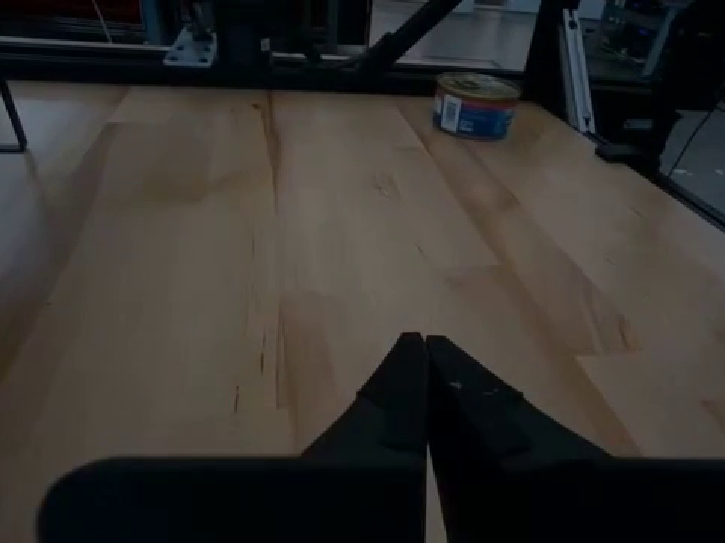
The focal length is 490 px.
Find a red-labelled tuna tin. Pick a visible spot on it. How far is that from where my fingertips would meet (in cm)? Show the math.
Where the fingertips would meet: pixel (433, 361), depth ≈ 11.0 cm
Red-labelled tuna tin: pixel (478, 98), depth ≈ 45.3 cm
Ahead = object depth − fingertip depth = 45.3 − 11.0 = 34.3 cm
Right of the fingertips ≈ 7.3 cm
Down from the fingertips ≈ -18.4 cm
Total distance = √(ahead² + right² + down²) = √(34.3² + 7.3² + (-18.4)²) = 39.6 cm
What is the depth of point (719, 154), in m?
3.03
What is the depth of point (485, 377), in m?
0.08
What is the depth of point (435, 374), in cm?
8.4
